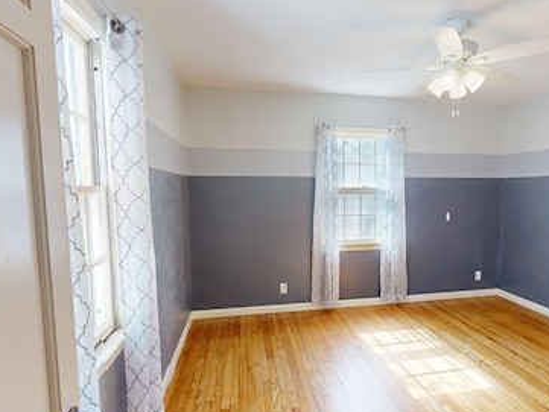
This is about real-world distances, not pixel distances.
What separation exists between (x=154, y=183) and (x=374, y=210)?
8.40 feet

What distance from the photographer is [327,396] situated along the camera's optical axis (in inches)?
91.9

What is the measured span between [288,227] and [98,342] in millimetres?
2489

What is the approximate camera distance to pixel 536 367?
246 cm

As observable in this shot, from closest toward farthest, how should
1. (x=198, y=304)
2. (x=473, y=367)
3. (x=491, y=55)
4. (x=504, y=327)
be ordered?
1. (x=491, y=55)
2. (x=473, y=367)
3. (x=504, y=327)
4. (x=198, y=304)

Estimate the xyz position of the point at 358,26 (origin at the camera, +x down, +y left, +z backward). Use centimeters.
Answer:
(-110, -53, -226)

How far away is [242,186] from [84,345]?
275 cm

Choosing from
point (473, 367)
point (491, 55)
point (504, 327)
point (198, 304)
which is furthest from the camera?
point (198, 304)

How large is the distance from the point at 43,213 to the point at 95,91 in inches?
44.0

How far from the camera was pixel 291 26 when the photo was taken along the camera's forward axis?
234 cm

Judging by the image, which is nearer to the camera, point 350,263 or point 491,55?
point 491,55

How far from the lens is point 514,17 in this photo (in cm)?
199

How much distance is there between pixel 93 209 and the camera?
178 centimetres

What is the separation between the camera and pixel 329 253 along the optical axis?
389 centimetres

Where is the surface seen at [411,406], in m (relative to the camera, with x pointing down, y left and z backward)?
(1.25, -0.86, -2.14)

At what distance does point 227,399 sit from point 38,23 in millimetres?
2243

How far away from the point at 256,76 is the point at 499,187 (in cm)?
313

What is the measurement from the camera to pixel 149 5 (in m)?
2.19

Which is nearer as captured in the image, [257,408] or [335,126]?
[257,408]

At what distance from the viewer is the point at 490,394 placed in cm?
217

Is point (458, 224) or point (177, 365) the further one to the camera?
point (458, 224)

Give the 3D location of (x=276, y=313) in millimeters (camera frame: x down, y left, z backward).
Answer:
(1158, -49, -3926)

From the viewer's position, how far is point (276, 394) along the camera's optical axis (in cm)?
239
